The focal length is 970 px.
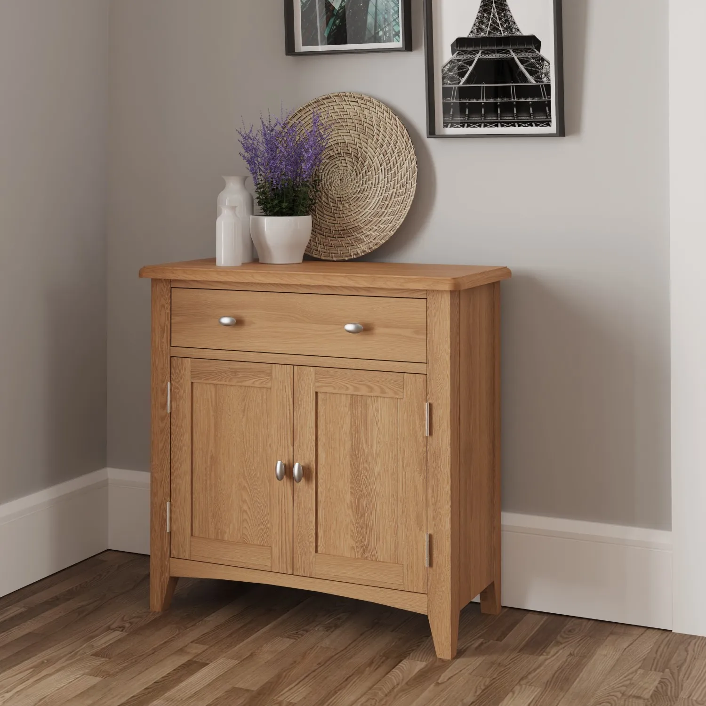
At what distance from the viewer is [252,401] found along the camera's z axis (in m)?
2.43

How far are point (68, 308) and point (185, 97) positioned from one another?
0.72 meters

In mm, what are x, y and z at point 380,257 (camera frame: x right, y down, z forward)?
(77, -266, 2705)

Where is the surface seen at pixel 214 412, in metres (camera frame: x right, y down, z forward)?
(-0.35, 0.15, 2.48)

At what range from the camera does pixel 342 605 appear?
8.62ft

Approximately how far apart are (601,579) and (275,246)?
3.96ft

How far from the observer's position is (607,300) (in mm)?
2465

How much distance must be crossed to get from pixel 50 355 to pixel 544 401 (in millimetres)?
1419

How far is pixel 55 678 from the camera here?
2.19 m

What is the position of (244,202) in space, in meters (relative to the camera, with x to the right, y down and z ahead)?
(-0.29, -0.40, 2.58)

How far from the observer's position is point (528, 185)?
8.28 ft

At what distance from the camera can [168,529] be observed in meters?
2.57

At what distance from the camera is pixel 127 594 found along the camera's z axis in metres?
2.70

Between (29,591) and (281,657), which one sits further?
(29,591)

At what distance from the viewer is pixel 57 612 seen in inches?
101

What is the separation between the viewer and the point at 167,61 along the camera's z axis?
2.90m

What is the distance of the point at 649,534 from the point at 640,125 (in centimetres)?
103

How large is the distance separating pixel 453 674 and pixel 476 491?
0.45 meters

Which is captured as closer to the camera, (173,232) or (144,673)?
(144,673)

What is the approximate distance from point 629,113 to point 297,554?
4.50 ft

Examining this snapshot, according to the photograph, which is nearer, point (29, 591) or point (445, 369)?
point (445, 369)
